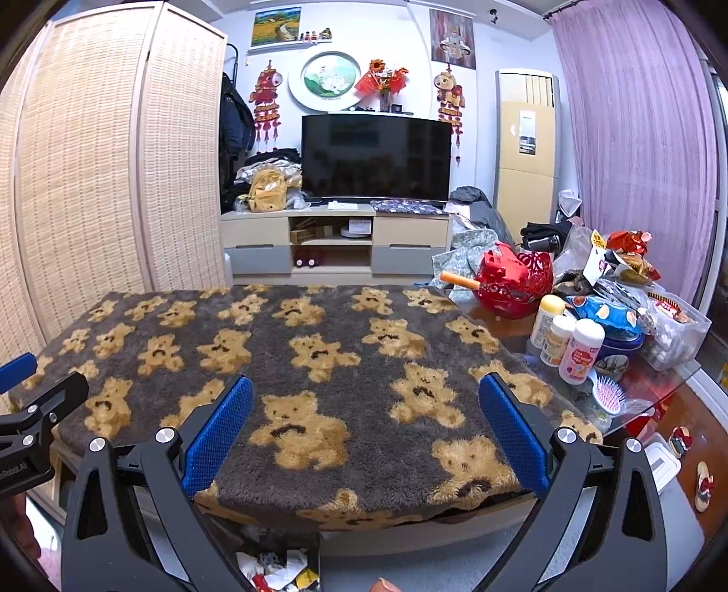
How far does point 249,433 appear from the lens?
29.1 cm

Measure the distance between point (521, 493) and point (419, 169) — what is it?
2016 millimetres

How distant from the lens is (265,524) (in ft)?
0.787

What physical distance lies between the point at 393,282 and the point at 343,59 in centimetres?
179.0

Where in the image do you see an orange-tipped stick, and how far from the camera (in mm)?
(457, 278), 592 mm

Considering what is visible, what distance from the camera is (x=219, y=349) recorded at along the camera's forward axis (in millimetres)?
442

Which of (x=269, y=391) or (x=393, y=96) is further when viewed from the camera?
(x=393, y=96)

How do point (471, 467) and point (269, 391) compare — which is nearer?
point (471, 467)

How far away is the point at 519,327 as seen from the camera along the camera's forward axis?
0.547m

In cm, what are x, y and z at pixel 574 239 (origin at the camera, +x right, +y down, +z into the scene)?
(58.4, -16.4, 59.7)

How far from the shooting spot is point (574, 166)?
1484 mm

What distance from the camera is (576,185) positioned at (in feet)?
5.048

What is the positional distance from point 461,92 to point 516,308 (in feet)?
6.883

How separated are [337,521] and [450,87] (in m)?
2.521

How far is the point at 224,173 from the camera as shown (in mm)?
1666

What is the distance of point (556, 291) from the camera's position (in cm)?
53.4

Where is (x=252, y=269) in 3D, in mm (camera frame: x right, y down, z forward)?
(-708, -193, 1694)

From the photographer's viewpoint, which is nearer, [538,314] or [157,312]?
[538,314]
